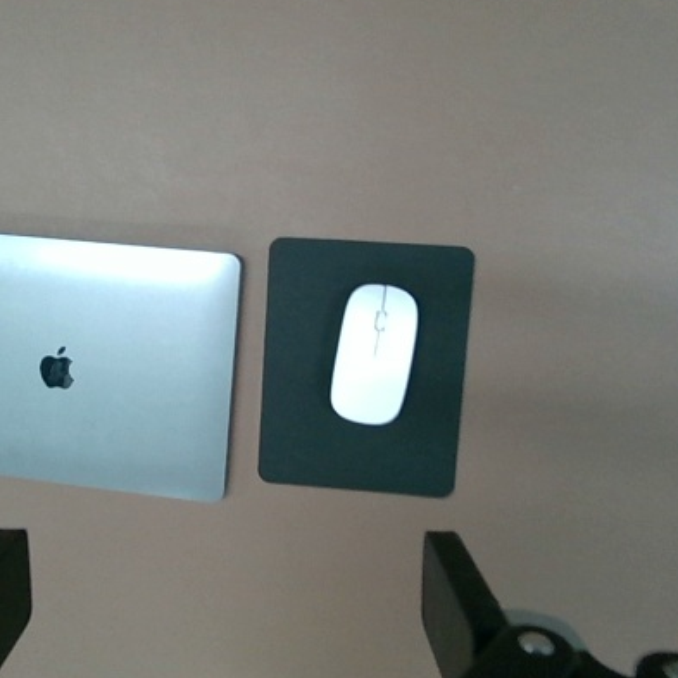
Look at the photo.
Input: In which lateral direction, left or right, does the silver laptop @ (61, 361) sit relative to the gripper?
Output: Left
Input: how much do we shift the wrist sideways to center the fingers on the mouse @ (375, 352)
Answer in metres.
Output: Right 0.095 m
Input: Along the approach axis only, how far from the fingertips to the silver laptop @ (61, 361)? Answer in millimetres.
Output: Approximately 406 mm
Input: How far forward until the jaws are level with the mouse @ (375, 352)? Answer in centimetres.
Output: Approximately 37.0 cm
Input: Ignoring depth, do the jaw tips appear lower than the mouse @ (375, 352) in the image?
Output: Yes
